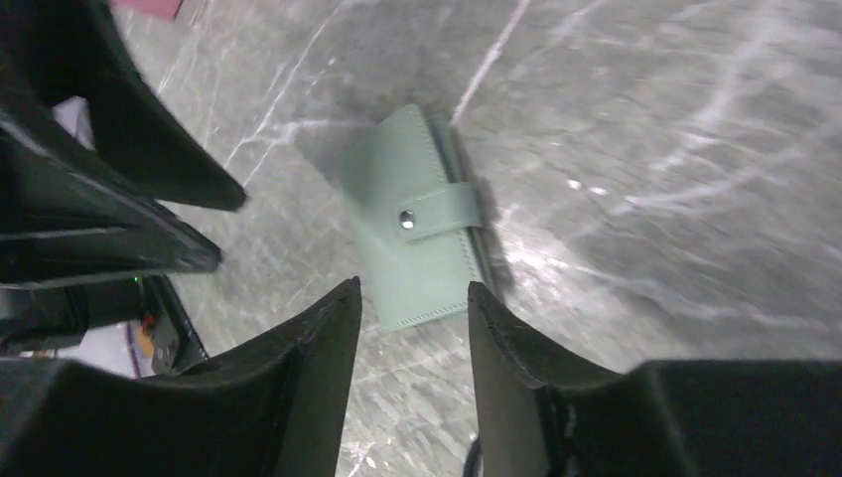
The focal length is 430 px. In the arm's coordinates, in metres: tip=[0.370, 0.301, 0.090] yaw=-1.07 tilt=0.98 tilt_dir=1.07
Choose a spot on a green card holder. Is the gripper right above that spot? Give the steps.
Green card holder: at (407, 193)
Where the gripper would land: (514, 264)
Error right in the picture ≈ -0.050 m
Error up in the picture ≈ 0.033 m
Picture right, in the arm's axes = (cos(yaw), sin(yaw)) = (cos(-1.07), sin(-1.07)) = (0.480, -0.877)
Picture up, in the arm's axes = (-sin(yaw), cos(yaw)) = (0.877, 0.480)
Move = error right · picture right + error up · picture up = -0.050 · (0.480, -0.877) + 0.033 · (0.877, 0.480) = (0.005, 0.060) m
Goal = tip + move = (0.370, 0.301) + (0.005, 0.060) = (0.375, 0.361) m
Distance to move = √(0.005² + 0.060²) = 0.060 m
Lined up (within 0.02 m)? 0.060 ≥ 0.02, so no
